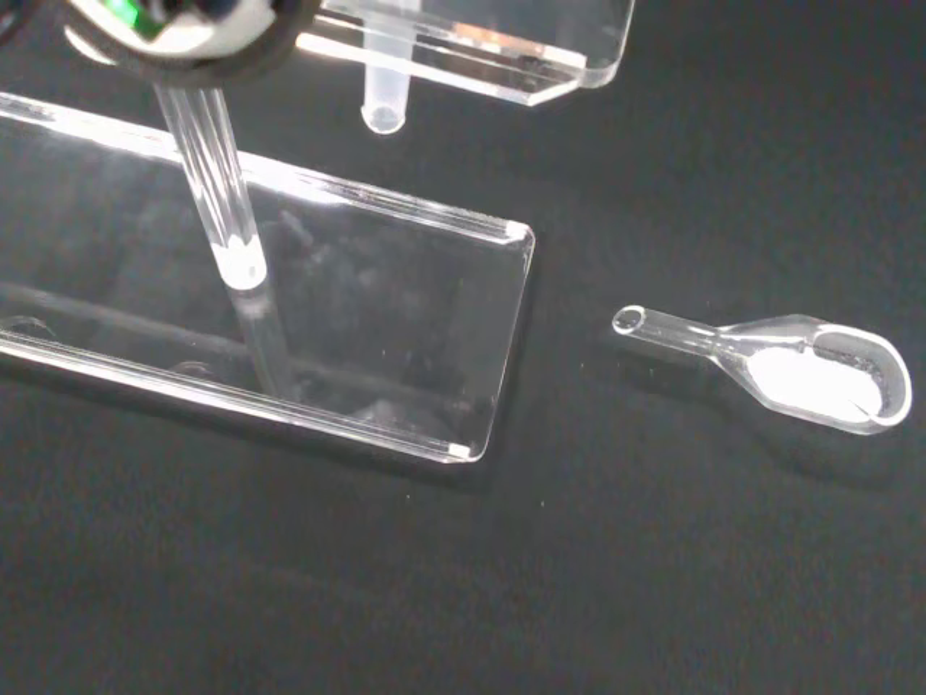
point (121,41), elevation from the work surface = 16.0 centimetres
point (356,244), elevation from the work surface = 0.0 centimetres
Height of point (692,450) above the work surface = 0.0 centimetres
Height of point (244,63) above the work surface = 16.4 centimetres
